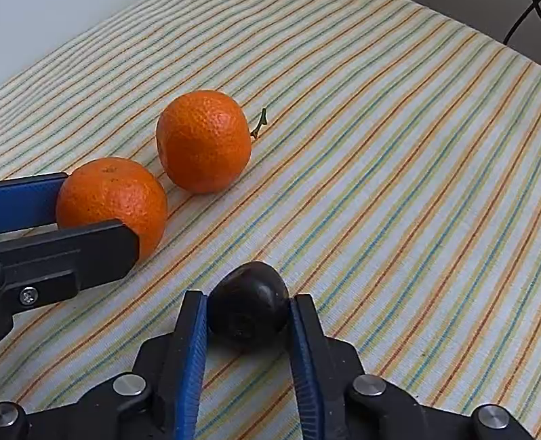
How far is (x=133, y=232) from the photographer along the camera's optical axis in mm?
116

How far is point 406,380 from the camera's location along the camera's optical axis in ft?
0.373

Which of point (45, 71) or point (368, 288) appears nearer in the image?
point (368, 288)

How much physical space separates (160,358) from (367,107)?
136 mm

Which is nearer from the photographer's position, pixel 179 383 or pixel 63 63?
pixel 179 383

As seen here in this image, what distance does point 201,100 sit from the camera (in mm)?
139

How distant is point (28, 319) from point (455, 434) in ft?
0.442

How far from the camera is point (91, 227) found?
10.8cm

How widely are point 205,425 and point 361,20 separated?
8.54 inches

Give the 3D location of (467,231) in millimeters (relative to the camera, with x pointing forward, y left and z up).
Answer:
(140, -71, -5)

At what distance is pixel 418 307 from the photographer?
127 mm

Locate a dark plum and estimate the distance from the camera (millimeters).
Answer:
(247,305), 111 millimeters

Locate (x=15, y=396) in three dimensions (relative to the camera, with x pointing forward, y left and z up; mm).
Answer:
(111, 83, -60)

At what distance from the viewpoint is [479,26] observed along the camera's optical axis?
32.2 centimetres

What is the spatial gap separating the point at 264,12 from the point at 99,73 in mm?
104

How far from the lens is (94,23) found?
24.4 cm

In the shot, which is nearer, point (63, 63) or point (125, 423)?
point (125, 423)

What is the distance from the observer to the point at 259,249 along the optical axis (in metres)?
0.141
